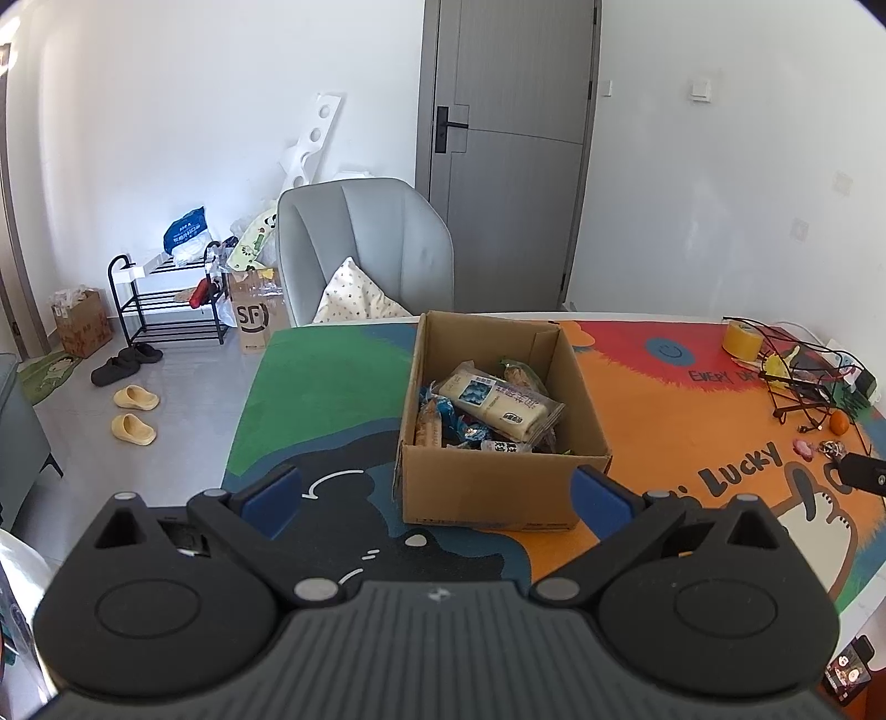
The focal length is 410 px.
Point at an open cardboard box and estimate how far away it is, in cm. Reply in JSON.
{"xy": [492, 488], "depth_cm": 28.9}
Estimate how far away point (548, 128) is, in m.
1.71
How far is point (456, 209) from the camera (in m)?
1.89
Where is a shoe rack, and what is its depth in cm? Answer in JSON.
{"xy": [165, 293], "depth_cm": 183.1}
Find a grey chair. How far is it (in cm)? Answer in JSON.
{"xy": [365, 249], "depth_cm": 98.0}
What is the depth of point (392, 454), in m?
0.40
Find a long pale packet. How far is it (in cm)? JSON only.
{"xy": [498, 401], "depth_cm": 37.8}
